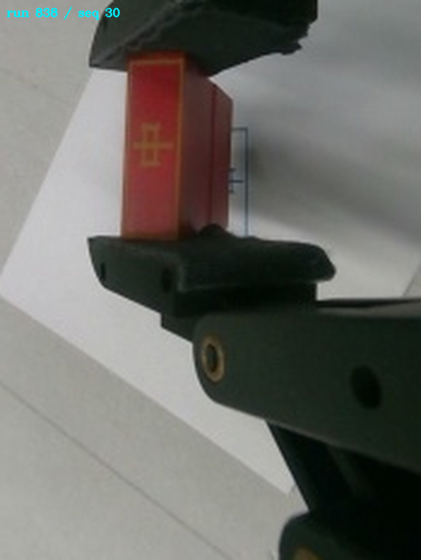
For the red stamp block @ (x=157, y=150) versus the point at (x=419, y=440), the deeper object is the red stamp block @ (x=157, y=150).
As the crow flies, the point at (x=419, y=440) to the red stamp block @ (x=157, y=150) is 66mm.
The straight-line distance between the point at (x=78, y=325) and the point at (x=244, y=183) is 68mm.
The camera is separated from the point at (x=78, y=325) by 163mm.
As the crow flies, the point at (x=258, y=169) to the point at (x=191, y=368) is 59mm.
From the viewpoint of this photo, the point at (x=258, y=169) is 140mm away.
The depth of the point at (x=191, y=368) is 154mm.
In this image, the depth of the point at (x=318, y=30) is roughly 129mm.
